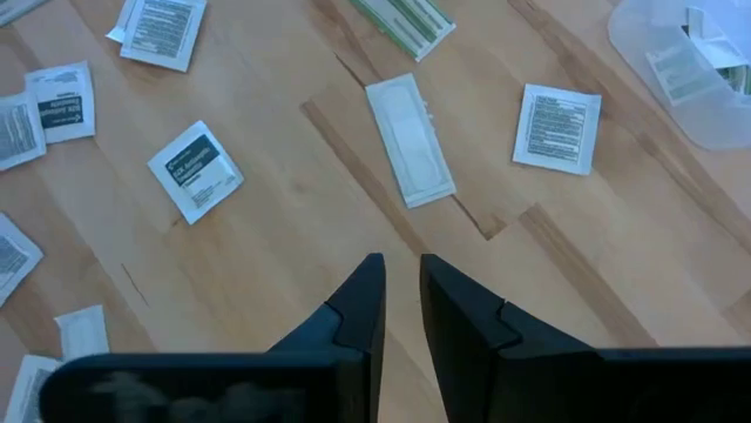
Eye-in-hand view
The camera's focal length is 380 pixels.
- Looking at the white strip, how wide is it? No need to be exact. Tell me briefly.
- About 0.04 m.
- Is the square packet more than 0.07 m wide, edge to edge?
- Nope
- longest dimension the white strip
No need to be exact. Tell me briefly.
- 0.09 m, roughly.
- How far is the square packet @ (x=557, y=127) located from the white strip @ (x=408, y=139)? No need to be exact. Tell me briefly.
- Estimated: 0.10 m.
